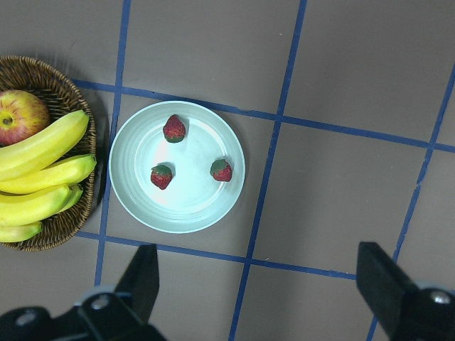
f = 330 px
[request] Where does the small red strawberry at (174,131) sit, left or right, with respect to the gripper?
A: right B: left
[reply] B
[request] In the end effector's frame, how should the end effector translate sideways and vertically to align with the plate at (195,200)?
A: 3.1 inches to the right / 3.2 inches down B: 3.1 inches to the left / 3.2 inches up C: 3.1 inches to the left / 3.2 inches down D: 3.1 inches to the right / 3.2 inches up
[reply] C
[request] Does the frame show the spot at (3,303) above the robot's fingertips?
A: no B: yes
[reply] A
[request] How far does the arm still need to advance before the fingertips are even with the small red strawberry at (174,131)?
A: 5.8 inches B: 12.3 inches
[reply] B
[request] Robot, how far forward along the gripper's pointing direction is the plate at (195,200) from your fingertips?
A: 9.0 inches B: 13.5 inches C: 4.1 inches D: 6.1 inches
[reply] B
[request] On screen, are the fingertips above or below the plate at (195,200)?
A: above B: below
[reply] B
